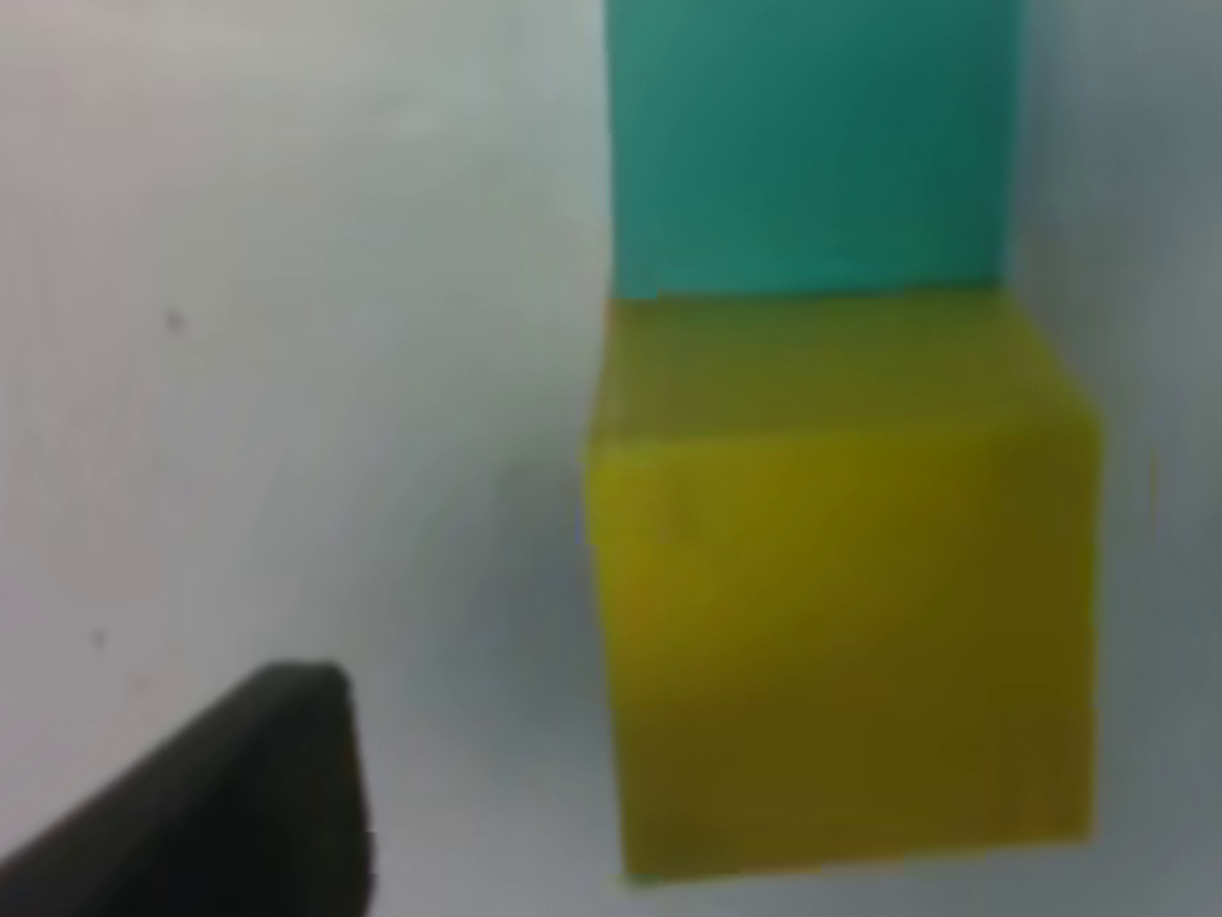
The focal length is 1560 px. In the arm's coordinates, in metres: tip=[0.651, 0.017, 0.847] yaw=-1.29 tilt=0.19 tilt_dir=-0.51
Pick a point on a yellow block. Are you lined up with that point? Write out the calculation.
Yellow block: pixel (848, 594)
Going straight down, the gripper lands at: (832, 660)
Gap right in the image ≈ 0.002 m
Gap up in the image ≈ 0.006 m
Image right, in the arm's axes = (cos(yaw), sin(yaw)) = (cos(-1.29), sin(-1.29)) = (0.277, -0.961)
Image up, in the arm's axes = (-sin(yaw), cos(yaw)) = (0.961, 0.277)
Move = gap right × image right + gap up × image up = 0.002 × (0.277, -0.961) + 0.006 × (0.961, 0.277) = (0.006, 0.000) m
Goal = tip + move = (0.651, 0.017) + (0.006, 0.000) = (0.657, 0.017) m
Distance to move = √(0.006² + 0.000²) = 0.006 m
Lined up (within 0.02 m)? 0.006 < 0.02, so yes
